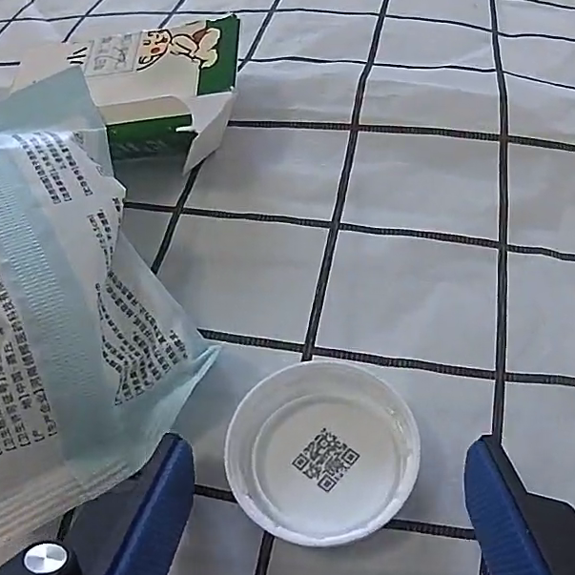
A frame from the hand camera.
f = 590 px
If the wrist rolled 180 degrees so the camera is upside down, would the wipes pack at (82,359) show up to the right or left of the lid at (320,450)?
A. right
B. left
Answer: A.
For someone facing the lens head-on, which arm, right or left, would have to reach across their body to touch the wipes pack?
A. left
B. right
Answer: A.
